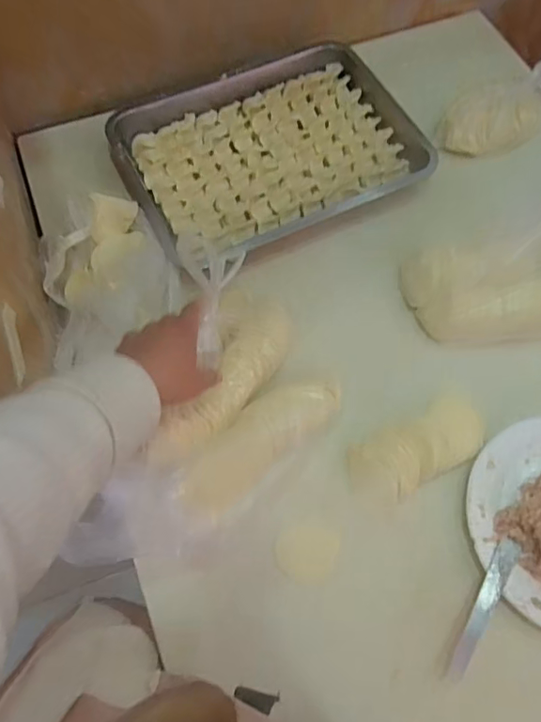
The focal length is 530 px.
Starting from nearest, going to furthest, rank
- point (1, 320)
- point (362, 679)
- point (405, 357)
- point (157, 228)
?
point (1, 320)
point (362, 679)
point (405, 357)
point (157, 228)

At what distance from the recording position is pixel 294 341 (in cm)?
62.8

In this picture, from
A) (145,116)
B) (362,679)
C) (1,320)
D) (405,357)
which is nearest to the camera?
(1,320)

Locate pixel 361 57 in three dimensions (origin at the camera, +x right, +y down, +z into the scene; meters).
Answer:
(0.138, -0.461, 0.802)

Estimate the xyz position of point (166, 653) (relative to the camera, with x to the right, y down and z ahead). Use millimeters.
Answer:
(-101, 284, 510)

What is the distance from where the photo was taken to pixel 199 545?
1.744ft

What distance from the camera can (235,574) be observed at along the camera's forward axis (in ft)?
1.75

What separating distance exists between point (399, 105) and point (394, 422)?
1.595 ft

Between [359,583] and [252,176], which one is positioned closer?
[359,583]

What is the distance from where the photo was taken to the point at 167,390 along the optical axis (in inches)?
17.87

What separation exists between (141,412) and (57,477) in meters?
0.11

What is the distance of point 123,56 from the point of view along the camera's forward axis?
78.5 cm

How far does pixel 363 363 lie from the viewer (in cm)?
61.6

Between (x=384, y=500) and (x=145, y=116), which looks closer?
(x=384, y=500)

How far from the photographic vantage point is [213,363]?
1.822 ft

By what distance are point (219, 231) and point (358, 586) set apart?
46.3cm

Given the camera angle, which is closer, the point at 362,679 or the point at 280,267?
the point at 362,679

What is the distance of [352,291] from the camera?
659 millimetres

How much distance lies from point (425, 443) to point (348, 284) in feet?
0.72

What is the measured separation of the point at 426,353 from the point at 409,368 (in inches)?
1.18

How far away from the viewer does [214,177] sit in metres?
0.74

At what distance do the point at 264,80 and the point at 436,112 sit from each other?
260 mm

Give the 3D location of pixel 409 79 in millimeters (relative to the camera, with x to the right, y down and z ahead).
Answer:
(206, -416, 778)
